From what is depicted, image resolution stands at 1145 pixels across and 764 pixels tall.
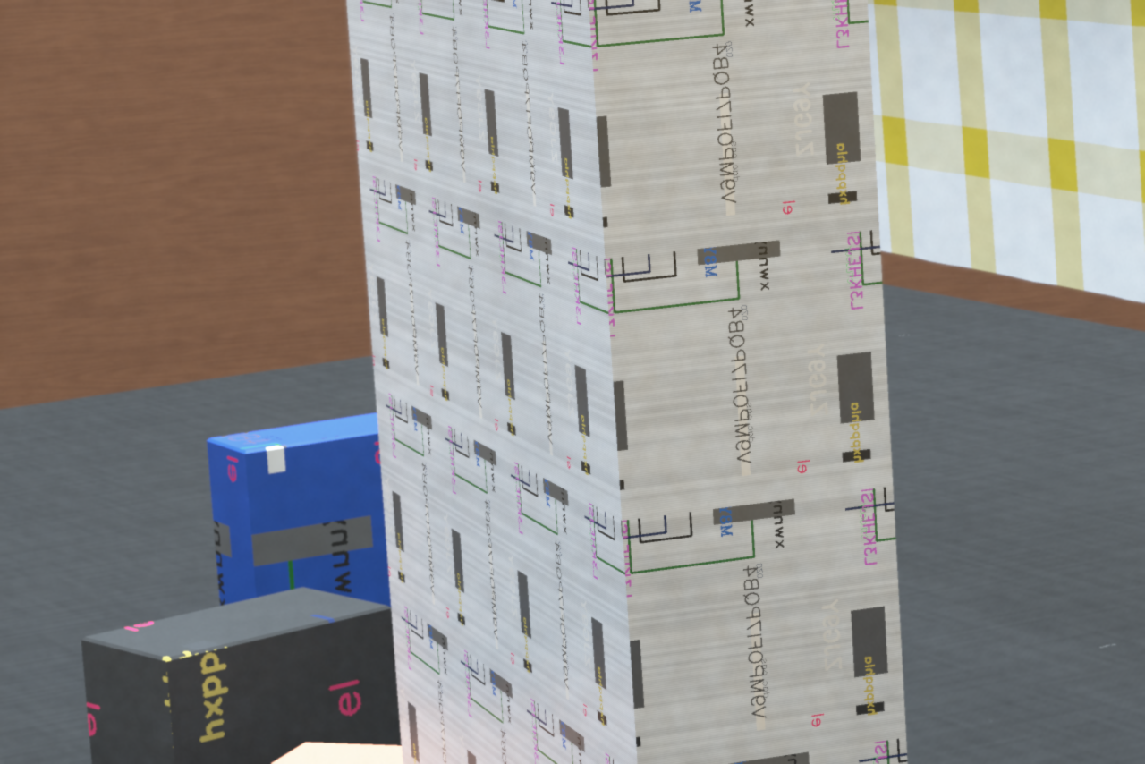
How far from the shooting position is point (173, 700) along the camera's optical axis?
3.587 feet

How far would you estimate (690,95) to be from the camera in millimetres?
781

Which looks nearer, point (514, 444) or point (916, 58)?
point (514, 444)

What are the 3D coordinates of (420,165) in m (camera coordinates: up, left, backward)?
(0.049, 0.034, -0.905)

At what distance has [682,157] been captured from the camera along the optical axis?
783 mm

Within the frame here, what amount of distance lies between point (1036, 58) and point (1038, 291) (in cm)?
314.3

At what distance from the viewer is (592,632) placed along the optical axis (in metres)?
0.82

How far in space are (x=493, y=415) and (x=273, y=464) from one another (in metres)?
0.39

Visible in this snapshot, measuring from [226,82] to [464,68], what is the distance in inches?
127.83

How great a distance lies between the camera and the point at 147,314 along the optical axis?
4106 mm

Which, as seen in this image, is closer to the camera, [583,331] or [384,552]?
[583,331]

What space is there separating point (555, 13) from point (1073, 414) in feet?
2.74

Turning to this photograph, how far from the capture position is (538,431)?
33.01 inches

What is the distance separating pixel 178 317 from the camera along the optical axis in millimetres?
4112

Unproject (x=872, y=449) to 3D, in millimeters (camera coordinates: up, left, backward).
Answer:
(-13, -60, -803)

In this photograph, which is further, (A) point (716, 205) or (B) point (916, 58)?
(B) point (916, 58)

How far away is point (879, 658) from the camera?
0.81m
